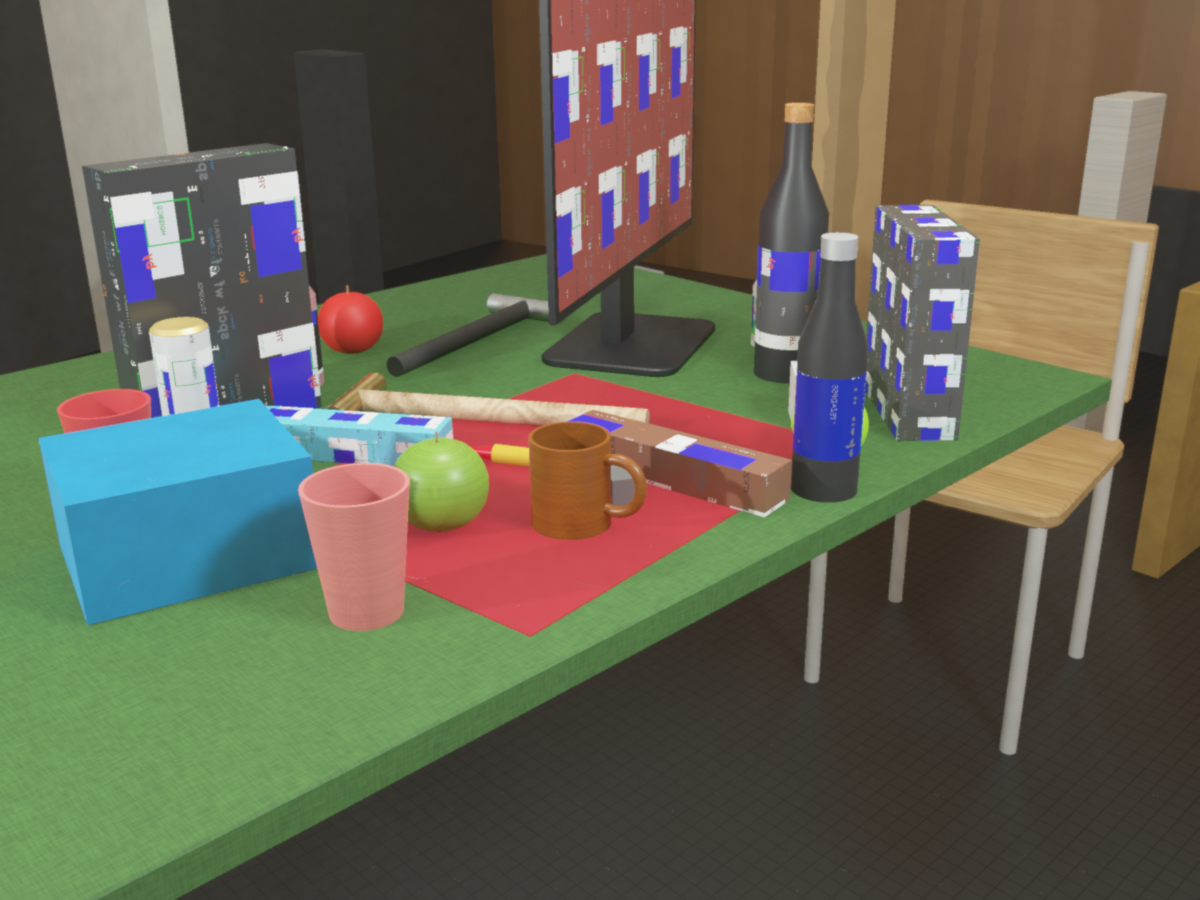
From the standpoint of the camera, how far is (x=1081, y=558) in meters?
2.766

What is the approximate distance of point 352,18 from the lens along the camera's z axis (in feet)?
16.139

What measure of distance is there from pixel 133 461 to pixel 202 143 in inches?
153.77

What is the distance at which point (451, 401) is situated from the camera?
4.134 feet

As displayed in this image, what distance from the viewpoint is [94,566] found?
87.8 centimetres

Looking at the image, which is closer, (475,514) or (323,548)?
(323,548)

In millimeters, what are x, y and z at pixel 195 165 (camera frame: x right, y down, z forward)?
(-382, -269, 1148)

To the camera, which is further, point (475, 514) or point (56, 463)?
point (475, 514)

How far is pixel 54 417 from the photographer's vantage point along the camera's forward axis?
51.15 inches

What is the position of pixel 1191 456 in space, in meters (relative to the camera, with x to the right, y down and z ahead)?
(1.270, 0.014, 2.605)

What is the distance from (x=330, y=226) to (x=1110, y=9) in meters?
2.836

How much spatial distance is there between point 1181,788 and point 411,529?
1565 millimetres

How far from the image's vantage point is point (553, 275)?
4.020ft

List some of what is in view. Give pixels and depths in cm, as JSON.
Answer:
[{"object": "box", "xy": [178, 507], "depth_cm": 89.4}]

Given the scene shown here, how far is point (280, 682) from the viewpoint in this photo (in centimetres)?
81.9

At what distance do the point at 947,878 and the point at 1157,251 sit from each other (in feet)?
9.486

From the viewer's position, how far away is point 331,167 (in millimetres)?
2540

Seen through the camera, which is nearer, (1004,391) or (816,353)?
(816,353)
